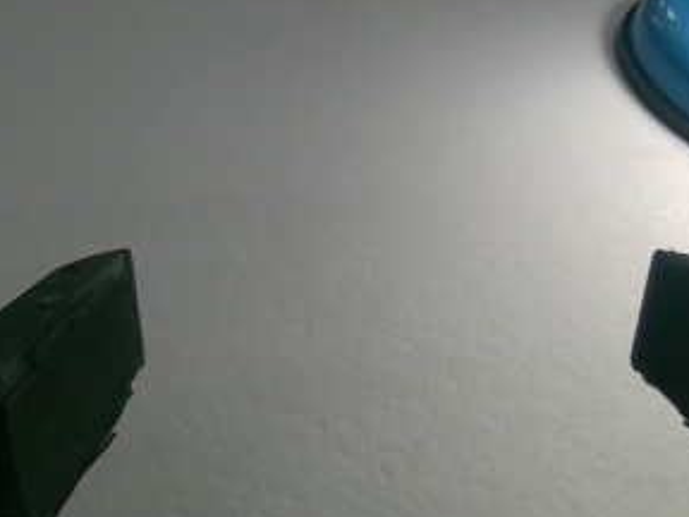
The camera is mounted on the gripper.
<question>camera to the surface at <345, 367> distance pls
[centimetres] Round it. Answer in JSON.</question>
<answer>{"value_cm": 14}</answer>
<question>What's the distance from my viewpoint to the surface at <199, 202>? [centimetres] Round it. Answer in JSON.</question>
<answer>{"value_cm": 17}</answer>
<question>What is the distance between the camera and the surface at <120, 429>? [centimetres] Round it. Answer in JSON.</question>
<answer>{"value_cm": 12}</answer>
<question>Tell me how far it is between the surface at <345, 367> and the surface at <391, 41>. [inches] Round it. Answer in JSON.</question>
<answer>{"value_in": 6}</answer>
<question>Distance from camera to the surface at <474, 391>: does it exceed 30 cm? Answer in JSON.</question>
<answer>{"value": false}</answer>
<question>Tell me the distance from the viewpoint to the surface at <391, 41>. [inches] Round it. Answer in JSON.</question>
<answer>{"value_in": 9}</answer>
